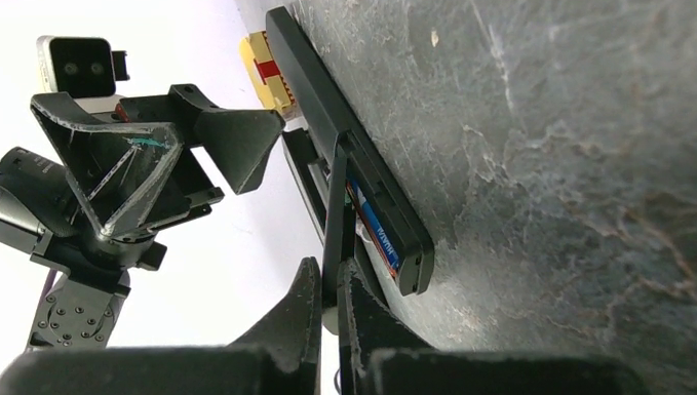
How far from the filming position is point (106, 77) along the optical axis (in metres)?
0.328

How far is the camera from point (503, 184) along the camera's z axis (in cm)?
7.6

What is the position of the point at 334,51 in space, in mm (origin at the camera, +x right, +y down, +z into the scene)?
(-5, -52, 162)

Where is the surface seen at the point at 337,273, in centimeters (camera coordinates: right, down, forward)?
(-0.3, 2.2, 12.6)

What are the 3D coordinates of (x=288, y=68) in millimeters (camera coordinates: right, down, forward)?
(-29, -62, 215)

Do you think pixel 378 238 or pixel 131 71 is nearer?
pixel 378 238

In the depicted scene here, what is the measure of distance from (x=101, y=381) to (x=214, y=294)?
0.784m

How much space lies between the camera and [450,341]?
0.556ft

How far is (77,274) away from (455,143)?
354 millimetres

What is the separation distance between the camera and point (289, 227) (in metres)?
0.780

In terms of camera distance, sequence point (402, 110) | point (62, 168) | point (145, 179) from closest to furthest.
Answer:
1. point (402, 110)
2. point (145, 179)
3. point (62, 168)

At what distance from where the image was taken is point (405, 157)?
12.7 cm

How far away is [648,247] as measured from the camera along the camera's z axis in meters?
0.049

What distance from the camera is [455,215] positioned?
0.107 metres

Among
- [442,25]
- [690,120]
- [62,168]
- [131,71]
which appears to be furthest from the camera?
[131,71]

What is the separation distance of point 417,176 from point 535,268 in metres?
0.052

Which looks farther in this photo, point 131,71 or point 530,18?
point 131,71

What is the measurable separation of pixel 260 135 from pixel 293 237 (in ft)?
1.664

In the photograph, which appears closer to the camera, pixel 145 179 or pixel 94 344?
pixel 145 179

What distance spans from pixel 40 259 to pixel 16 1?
1.899 ft

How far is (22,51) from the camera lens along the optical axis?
0.699 meters

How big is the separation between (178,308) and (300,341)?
0.758 metres

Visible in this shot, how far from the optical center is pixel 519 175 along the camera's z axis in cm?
7.0
